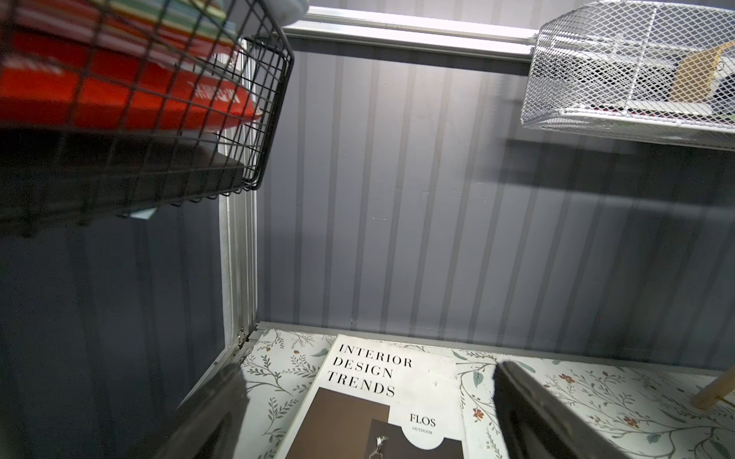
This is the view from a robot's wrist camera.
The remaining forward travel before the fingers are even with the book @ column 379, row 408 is 0.102 metres.
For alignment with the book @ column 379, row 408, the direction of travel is right.
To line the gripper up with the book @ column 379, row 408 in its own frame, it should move 0.013 metres right and 0.196 metres down.
